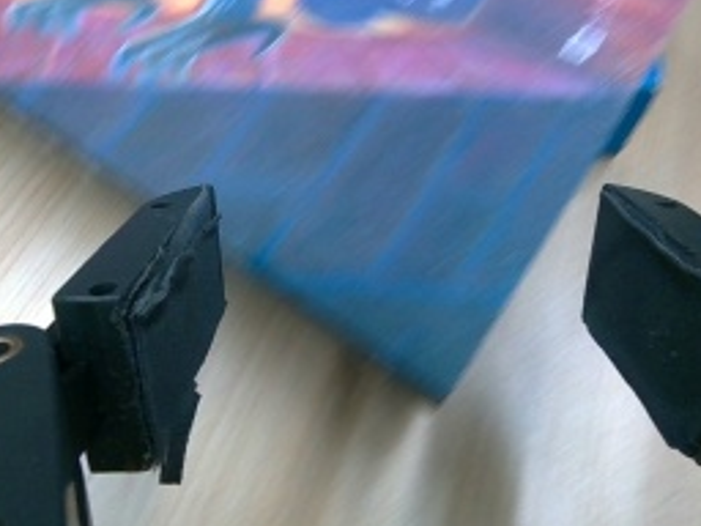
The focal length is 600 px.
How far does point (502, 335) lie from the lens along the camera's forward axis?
0.464 feet

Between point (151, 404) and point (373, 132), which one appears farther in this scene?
point (373, 132)

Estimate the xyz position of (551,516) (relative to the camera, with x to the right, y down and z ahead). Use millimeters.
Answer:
(41, 52, 122)

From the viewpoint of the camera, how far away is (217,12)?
0.129 meters

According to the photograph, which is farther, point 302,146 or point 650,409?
point 302,146

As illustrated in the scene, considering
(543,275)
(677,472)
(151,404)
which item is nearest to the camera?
(151,404)

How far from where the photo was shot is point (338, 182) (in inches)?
4.44

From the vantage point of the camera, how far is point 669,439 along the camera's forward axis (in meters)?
0.084

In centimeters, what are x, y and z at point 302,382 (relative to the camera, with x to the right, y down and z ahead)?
(-1.1, 2.7, 13.5)

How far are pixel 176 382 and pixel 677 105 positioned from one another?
0.172 meters

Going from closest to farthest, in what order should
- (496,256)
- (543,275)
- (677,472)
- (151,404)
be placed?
(151,404), (496,256), (677,472), (543,275)

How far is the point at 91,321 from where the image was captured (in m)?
0.070

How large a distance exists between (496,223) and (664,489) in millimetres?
70

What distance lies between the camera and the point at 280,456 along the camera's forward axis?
128mm

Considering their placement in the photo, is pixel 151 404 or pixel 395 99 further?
pixel 395 99

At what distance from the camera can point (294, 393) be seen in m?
0.134

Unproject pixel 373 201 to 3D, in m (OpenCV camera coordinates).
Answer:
(0.004, -0.012, 0.111)

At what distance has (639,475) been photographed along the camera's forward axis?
126mm

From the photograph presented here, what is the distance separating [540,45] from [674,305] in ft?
0.225

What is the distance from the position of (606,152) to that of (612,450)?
0.083 m

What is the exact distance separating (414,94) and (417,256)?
3.6cm

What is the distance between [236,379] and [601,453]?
82 millimetres

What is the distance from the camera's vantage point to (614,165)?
167 mm
